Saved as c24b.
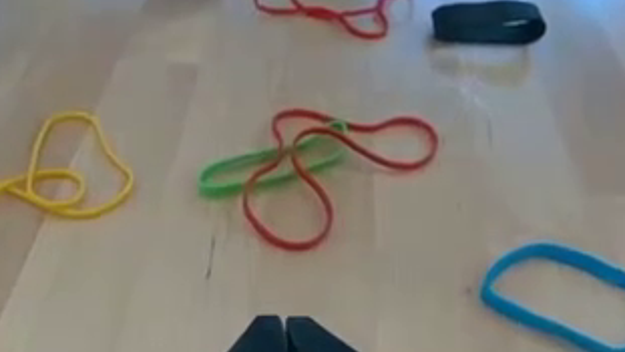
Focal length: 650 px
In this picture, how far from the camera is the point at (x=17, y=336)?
22 centimeters
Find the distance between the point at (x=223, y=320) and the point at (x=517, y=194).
15 centimeters
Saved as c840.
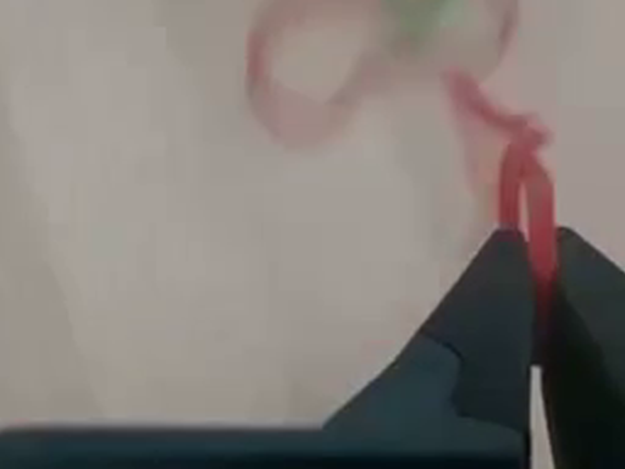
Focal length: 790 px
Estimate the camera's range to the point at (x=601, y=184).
22 centimeters
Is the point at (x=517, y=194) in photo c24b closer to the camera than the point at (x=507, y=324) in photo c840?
no
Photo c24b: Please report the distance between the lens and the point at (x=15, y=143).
29 centimeters
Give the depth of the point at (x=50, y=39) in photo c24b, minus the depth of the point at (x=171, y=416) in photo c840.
16 centimeters
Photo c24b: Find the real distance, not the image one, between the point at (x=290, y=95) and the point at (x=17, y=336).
19 centimeters
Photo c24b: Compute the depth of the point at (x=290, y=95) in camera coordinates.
35 centimeters
